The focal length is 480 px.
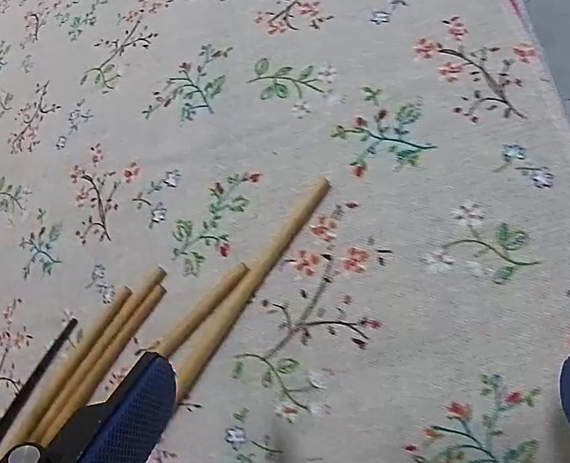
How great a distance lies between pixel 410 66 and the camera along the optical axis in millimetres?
195

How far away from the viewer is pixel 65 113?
10.93 inches

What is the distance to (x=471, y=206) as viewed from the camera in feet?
0.544

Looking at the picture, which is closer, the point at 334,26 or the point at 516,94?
the point at 516,94

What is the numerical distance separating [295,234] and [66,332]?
0.133 metres

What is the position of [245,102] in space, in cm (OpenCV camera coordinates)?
(-2.0, -6.1, 22.3)

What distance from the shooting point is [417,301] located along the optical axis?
16.4 centimetres

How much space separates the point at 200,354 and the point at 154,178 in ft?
0.297

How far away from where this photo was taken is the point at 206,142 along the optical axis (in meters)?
0.225

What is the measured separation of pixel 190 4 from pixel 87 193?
0.126 metres

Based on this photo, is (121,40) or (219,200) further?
(121,40)

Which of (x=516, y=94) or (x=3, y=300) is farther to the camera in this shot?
(x=3, y=300)

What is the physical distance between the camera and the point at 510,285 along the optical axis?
15.1 cm

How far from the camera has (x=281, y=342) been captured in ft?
0.587

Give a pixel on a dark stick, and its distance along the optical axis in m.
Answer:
(34, 378), 0.226 m

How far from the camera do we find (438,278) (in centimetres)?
16.3

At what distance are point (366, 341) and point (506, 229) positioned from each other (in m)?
0.065

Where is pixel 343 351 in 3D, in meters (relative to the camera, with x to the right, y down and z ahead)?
(0.020, 0.044, 0.168)
